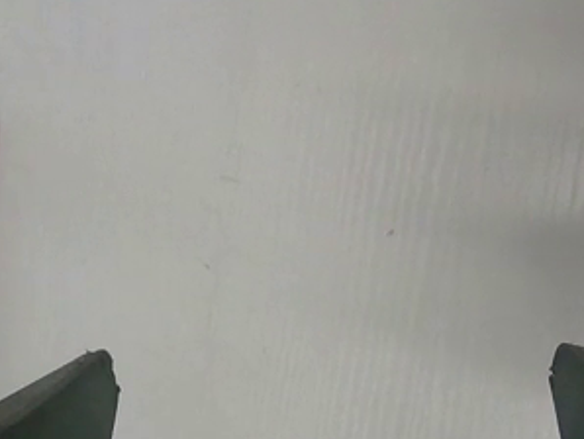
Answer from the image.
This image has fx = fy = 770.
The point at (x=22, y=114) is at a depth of 43 cm.
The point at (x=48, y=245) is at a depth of 43 cm.
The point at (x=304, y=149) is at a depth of 33 cm.
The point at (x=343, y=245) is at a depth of 32 cm.
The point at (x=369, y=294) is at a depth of 32 cm.
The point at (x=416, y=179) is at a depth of 30 cm.
